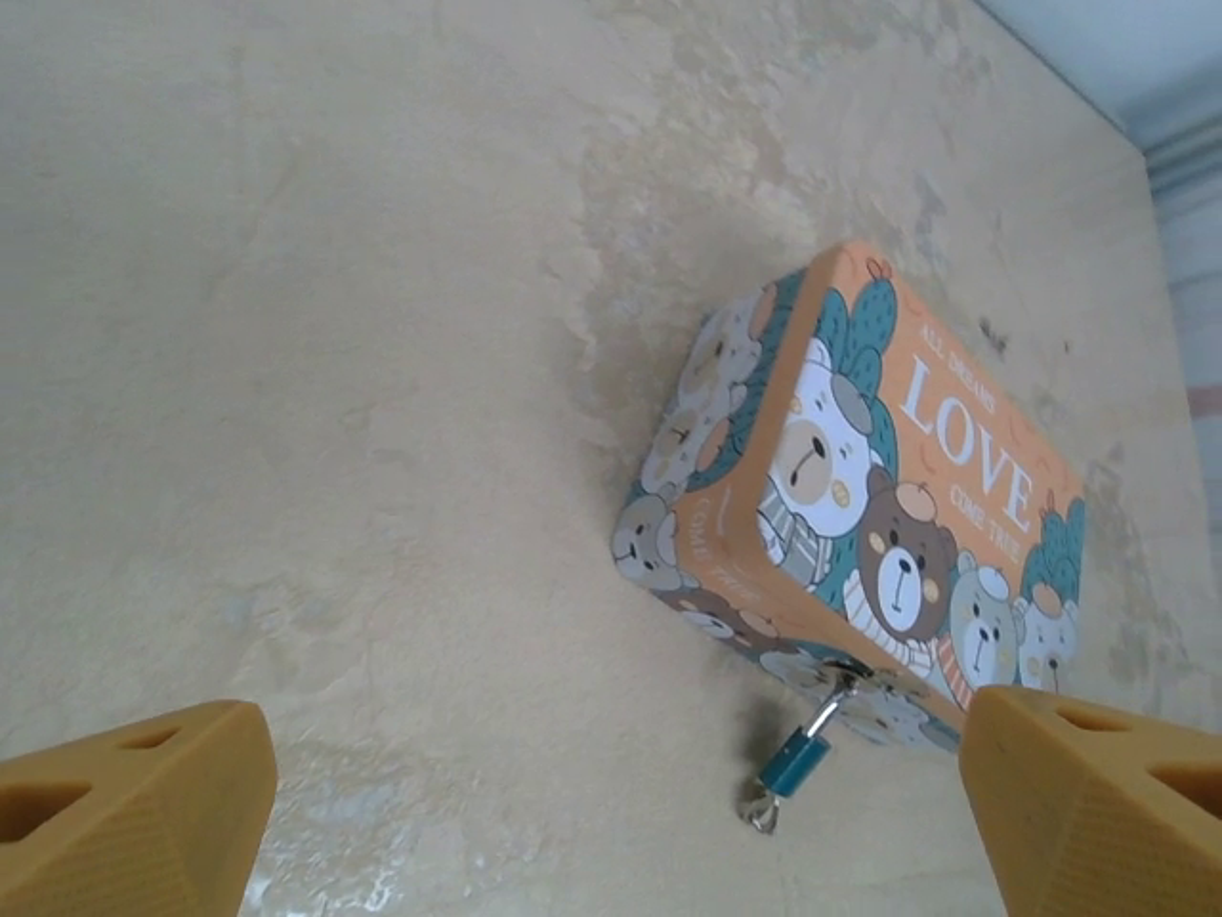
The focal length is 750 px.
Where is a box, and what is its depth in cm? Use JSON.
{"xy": [898, 480], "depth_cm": 24.4}
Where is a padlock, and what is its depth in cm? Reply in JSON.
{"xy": [793, 763], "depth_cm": 26.3}
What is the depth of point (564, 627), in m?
0.246
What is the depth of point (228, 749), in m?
0.085
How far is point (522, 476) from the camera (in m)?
0.247
